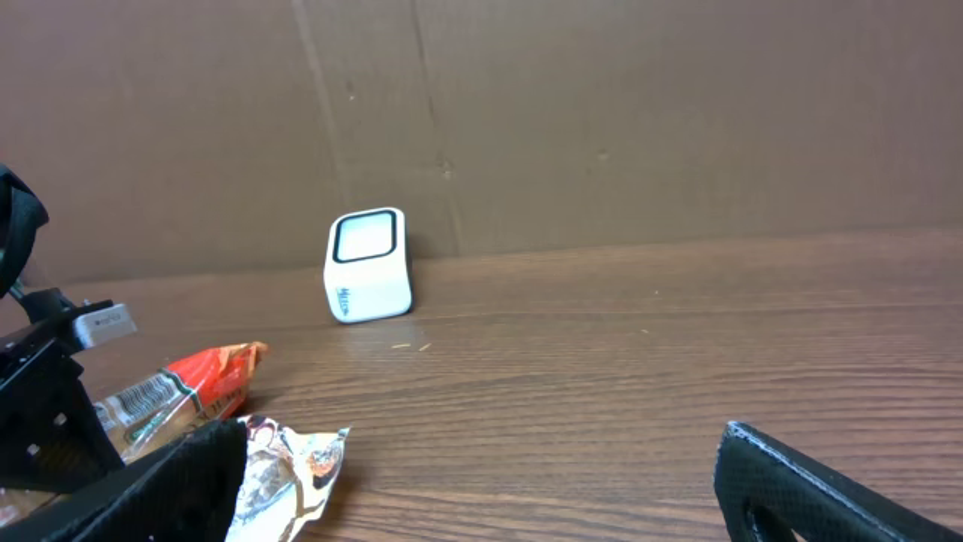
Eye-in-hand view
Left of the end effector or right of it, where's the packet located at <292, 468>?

My answer: left.

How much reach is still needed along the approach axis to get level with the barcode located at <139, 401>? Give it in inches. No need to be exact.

Still 8 inches.

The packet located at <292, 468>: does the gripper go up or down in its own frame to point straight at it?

Move down.

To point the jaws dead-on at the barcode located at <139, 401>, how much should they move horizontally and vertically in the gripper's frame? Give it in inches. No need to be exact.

Shift 10 inches left and 6 inches down.

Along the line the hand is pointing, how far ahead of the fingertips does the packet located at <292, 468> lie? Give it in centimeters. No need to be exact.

15 centimeters ahead.

